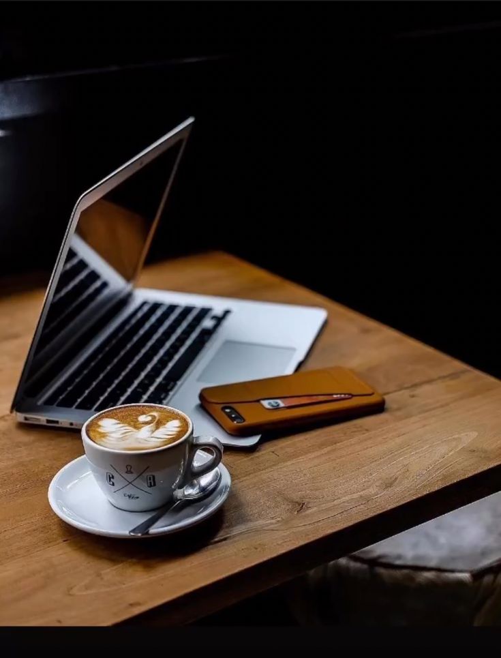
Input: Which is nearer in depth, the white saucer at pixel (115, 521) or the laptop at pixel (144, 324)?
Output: That would be the white saucer.
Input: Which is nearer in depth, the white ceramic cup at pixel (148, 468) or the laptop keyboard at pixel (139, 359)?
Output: That would be the white ceramic cup.
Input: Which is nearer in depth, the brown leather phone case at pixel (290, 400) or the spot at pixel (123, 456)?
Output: That would be the spot at pixel (123, 456).
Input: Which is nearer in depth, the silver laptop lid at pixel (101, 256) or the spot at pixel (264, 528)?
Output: That would be the spot at pixel (264, 528).
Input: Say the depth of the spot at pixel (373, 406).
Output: That's 118.8 centimetres.
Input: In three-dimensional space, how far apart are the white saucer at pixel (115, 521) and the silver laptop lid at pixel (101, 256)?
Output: Approximately 36.1 centimetres.
